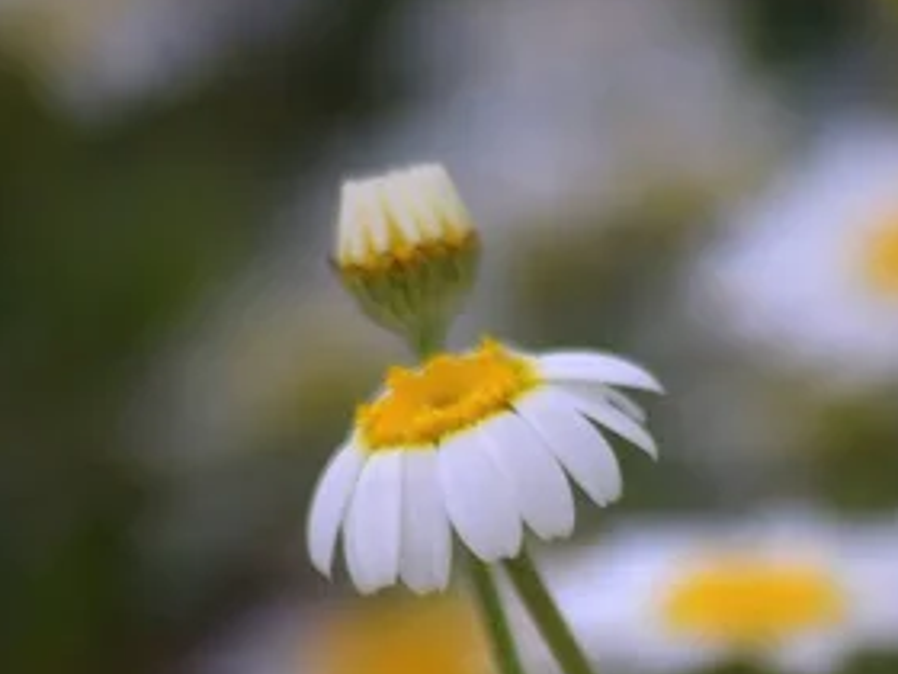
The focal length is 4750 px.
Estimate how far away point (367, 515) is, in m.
0.24
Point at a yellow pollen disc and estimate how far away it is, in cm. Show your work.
Pixel: (755, 601)
Opposite edges: (662, 604), (848, 598)
Size in pixels = √((848 − 662)² + (604 − 598)²) = 186 px
Real size ≈ 1.3 cm
Depth = focal length × real size ÷ size in pixels = 4750 × 1.3 ÷ 186 = 33.2 cm
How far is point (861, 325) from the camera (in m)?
0.39
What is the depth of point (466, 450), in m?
0.24
